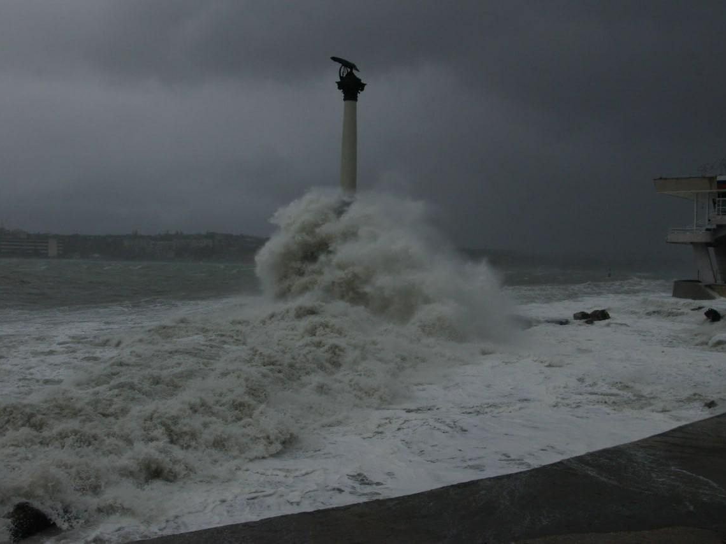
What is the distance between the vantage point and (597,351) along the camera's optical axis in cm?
1181

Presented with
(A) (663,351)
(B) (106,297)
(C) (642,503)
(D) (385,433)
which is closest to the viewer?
(C) (642,503)

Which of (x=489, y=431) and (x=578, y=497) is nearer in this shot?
(x=578, y=497)

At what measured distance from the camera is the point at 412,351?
10.9m

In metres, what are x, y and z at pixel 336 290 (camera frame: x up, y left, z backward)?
(-0.49, 0.72, -16.18)

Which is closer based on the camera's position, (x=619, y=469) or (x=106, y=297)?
(x=619, y=469)

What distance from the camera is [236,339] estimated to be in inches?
412

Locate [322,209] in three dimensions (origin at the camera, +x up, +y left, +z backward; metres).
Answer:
(1.94, 1.28, -18.82)

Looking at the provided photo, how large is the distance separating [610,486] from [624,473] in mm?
364

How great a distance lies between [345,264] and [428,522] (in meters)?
12.5

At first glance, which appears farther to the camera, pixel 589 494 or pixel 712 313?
pixel 712 313

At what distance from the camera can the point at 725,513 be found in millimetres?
4109

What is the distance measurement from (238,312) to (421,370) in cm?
763

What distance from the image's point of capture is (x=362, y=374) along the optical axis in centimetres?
858

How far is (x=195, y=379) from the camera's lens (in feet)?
23.5

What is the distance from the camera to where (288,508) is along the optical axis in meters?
4.36

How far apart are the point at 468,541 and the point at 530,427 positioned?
2899 mm

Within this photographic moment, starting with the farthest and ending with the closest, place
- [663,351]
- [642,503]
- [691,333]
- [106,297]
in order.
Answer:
[106,297] > [691,333] > [663,351] > [642,503]

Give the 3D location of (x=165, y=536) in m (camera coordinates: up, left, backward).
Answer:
(-1.72, 1.28, -3.91)

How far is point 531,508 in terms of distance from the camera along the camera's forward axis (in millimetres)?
4283

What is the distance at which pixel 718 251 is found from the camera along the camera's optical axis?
26.4 meters

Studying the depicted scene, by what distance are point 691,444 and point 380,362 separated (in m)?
4.85

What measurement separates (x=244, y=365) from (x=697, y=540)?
5623mm
